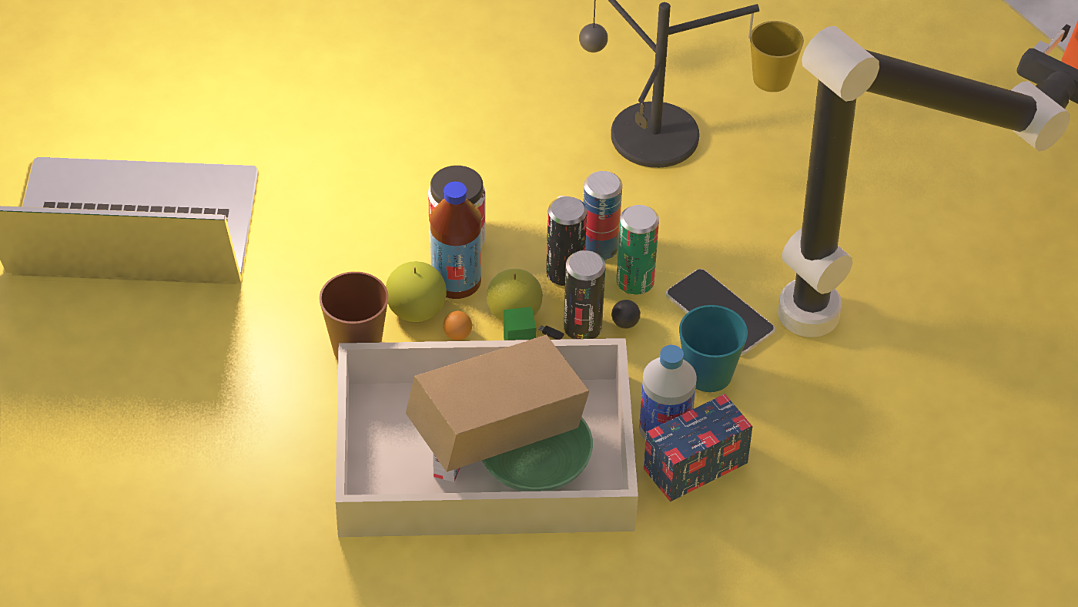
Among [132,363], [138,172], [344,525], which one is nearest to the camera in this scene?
[344,525]

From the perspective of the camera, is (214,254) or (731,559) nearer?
(731,559)

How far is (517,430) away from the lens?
123.37 inches

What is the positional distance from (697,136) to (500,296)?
0.46m

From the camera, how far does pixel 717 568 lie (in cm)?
312.8

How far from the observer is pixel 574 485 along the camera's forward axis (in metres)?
3.21

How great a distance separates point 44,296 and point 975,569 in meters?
1.31

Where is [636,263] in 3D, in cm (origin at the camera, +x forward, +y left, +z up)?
(337.4, -13.3, 5.4)

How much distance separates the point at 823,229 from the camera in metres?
3.24

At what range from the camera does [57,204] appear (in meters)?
3.50

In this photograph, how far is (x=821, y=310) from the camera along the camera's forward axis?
3369 millimetres

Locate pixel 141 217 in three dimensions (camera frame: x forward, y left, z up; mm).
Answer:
(3240, 522, 113)

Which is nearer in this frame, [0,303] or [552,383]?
[552,383]

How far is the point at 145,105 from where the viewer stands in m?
3.65

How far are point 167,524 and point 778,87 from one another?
1.09 meters

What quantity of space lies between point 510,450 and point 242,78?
85.6cm

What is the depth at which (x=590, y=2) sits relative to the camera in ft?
12.54

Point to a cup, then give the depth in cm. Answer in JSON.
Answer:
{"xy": [775, 54], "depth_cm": 358.0}
